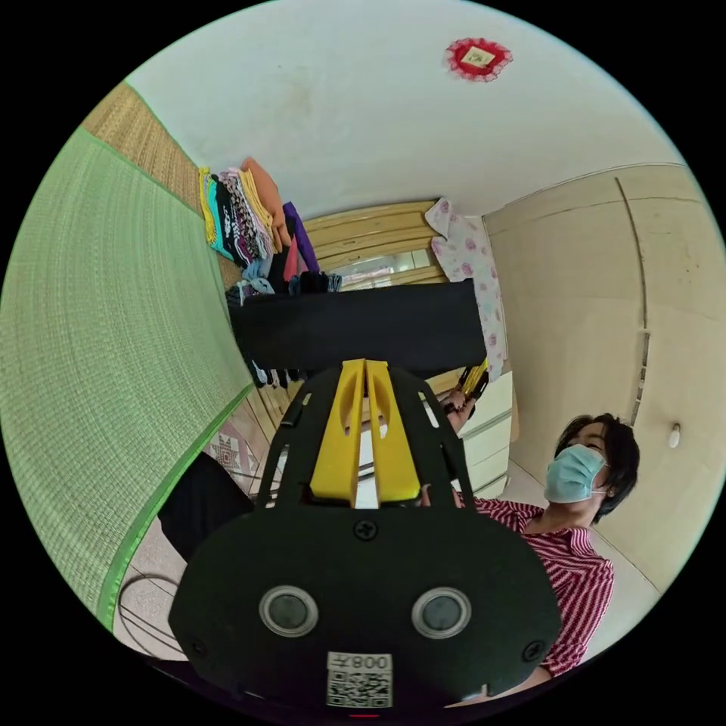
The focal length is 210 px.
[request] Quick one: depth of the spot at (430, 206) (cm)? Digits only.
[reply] 142.1
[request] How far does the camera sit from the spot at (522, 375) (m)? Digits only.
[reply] 2.579
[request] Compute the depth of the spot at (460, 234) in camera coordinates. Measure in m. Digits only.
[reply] 1.502
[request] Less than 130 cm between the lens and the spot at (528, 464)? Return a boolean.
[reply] false
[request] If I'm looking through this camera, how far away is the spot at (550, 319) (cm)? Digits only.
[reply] 184.7
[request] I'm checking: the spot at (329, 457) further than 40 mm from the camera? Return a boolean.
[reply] true
